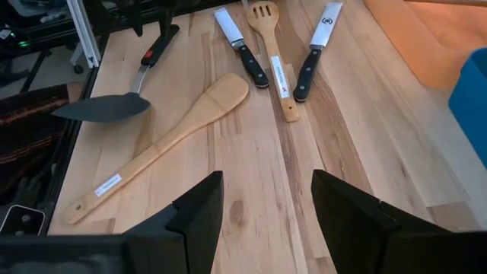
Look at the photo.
**Question:** Turn the picture a quarter turn clockwise: would the pale wooden spatula at (163, 144) be below or above the slotted wooden spoon at (272, 56)?
(a) below
(b) above
**Answer:** (b)

**Question:** In the picture, if the pale wooden spatula at (163, 144) slid a little to the right, would the sideways gap between the pale wooden spatula at (163, 144) and the slotted wooden spoon at (272, 56) widen?
(a) yes
(b) no
**Answer:** (b)

